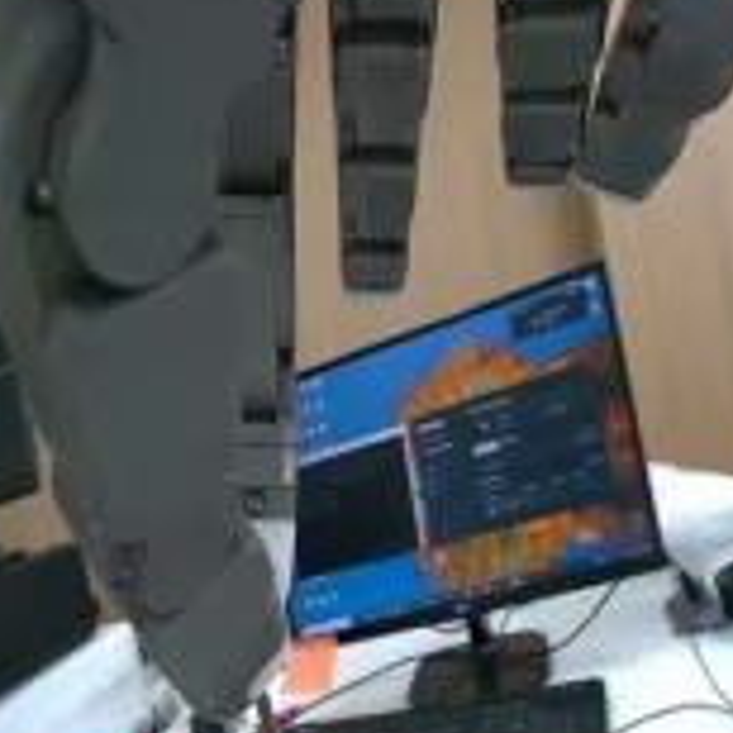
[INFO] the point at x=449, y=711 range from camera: 82.5 cm
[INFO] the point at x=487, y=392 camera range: 94.1 cm
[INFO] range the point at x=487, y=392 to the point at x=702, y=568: 36.3 cm
